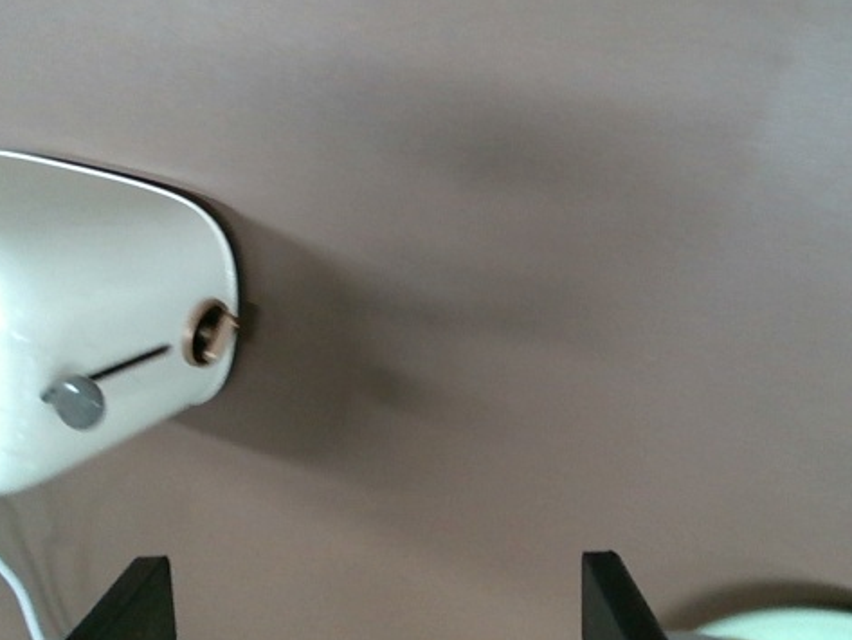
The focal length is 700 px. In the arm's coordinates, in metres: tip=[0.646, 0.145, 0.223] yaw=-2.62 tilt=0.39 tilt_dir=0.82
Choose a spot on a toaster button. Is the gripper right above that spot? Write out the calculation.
Toaster button: at (76, 404)
Going straight down, the gripper lands at: (569, 314)
Gap right in the picture ≈ -0.182 m
Gap up in the picture ≈ -0.017 m
Picture right, in the arm's axes = (cos(yaw), sin(yaw)) = (cos(-2.62), sin(-2.62)) = (-0.867, -0.498)
Picture up, in the arm's axes = (-sin(yaw), cos(yaw)) = (0.498, -0.867)
Move = gap right × picture right + gap up × picture up = -0.182 × (-0.867, -0.498) + (-0.017) × (0.498, -0.867) = (0.149, 0.105) m
Goal = tip + move = (0.646, 0.145) + (0.149, 0.105) = (0.795, 0.250) m
Length of the move = √(0.149² + 0.105²) = 0.182 m
Lined up (within 0.02 m)? 0.182 ≥ 0.02, so no
